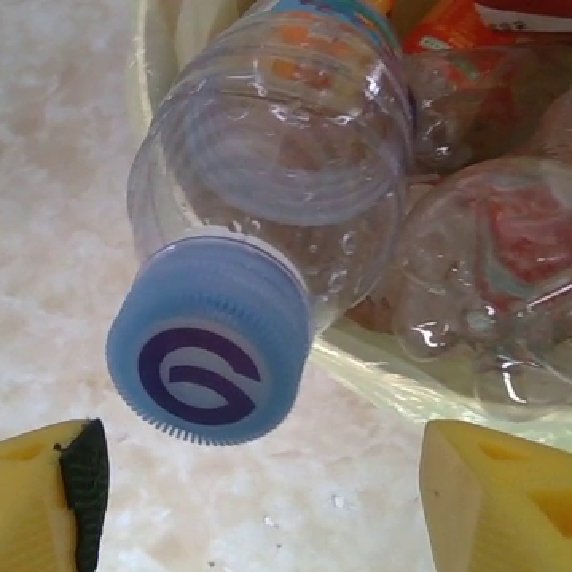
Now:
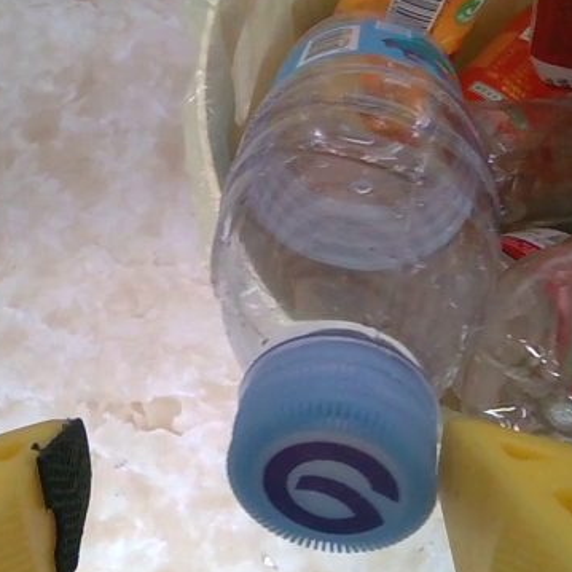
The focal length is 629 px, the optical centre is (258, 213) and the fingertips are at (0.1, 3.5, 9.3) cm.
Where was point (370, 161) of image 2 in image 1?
[275, 101]
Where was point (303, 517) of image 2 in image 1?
[181, 408]
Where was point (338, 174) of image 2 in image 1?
[247, 114]
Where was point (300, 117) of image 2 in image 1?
[211, 66]
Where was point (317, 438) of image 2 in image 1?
[180, 325]
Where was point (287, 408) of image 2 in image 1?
[155, 298]
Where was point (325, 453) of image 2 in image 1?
[189, 339]
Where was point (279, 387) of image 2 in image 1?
[151, 281]
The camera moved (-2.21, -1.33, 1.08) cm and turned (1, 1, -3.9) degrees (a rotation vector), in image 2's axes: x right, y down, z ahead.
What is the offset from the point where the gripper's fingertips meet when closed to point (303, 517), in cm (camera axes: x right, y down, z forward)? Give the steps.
Same point in image 1: (181, 408)
Lens distortion: small
Corrected for the turn = (181, 408) rotated by (-1, -1, 3.9) degrees = (156, 414)
Disparity in x = 156 - 303 = -147 px
Pixels from centre = 156 - 258 = -102 px
Depth = (focal length * move right - pixels from centre * move ahead) / disparity = (629 * (-2.21) - (-102) * 1.08) / (-147) = (-1390.09 - (-110.16)) / (-147) = -1279.93 / (-147) = 8.7 cm
Right of the camera = (x - centre x) * depth / focal length = (303 - 258) * 8.7 / 629 = 0.6 cm
Down from the camera = (y - centre y) * depth / focal length = (517 - 213) * 8.7 / 629 = 4.2 cm
From the fingertips = (right, down, depth) - fingertips = (0.6, 4.2, 8.7) - (0.1, 3.5, 9.3) = (0.5, 0.7, -0.6) cm
If I closed now, would that point be between the fingertips? yes
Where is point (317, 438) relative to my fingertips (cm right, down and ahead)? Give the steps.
Same point in image 1: (180, 325)
Lens distortion: small
Corrected for the turn = (180, 325) rotated by (-1, -1, 3.9) degrees = (161, 331)
Disparity in x = 161 - 317 = -156 px
Pixels from centre = 161 - 258 = -97 px
Depth = (focal length * move right - pixels from centre * move ahead) / disparity = (629 * (-2.21) - (-97) * 1.08) / (-156) = (-1390.09 - (-104.76)) / (-156) = -1285.33 / (-156) = 8.2 cm
Right of the camera = (x - centre x) * depth / focal length = (317 - 258) * 8.2 / 629 = 0.8 cm
Down from the camera = (y - centre y) * depth / focal length = (438 - 213) * 8.2 / 629 = 2.9 cm
From the fingertips = (right, down, depth) - fingertips = (0.8, 2.9, 8.2) - (0.1, 3.5, 9.3) = (0.7, -0.6, -1.1) cm
If I closed now, would that point be between the fingertips? maybe
